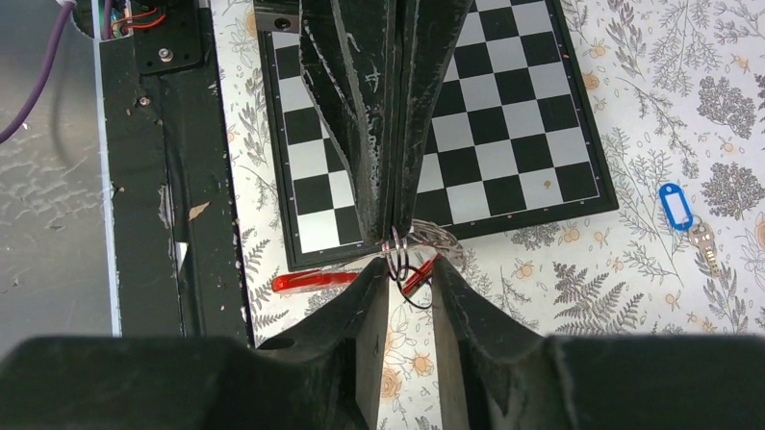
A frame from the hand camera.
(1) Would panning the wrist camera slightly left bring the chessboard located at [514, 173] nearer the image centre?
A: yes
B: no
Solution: B: no
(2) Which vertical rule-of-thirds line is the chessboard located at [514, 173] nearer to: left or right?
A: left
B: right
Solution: B: right
